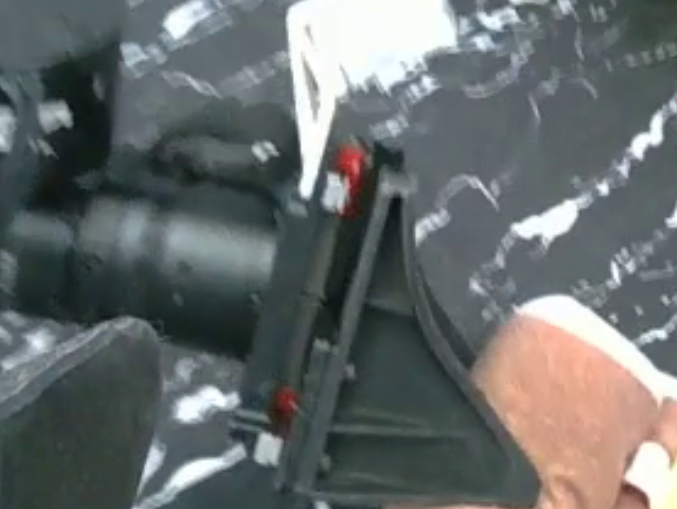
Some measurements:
From the viewpoint of this photo, point (323, 490) is 31.8 cm away.
Point (299, 404) has a depth from the camera of 31.3 cm.
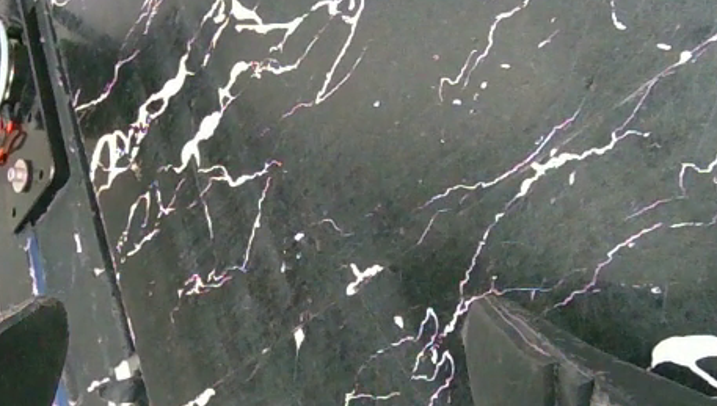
From the viewpoint of this photo, point (66, 209) is 35.9 cm away.
Point (493, 245) has a depth from the camera of 18.6 cm.
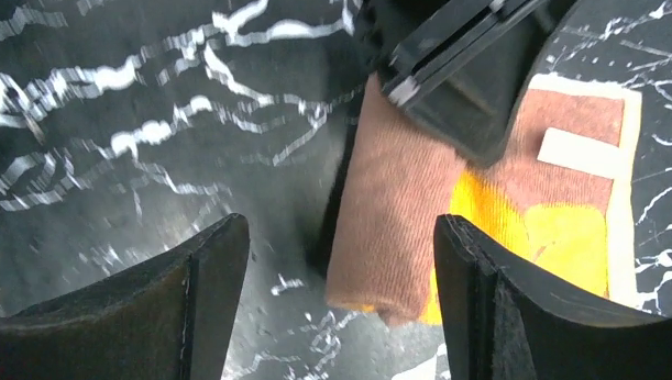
From the viewpoint of this photo, point (242, 114) is 24.7 cm away.
Point (548, 131) has a depth from the camera of 23.3 cm.
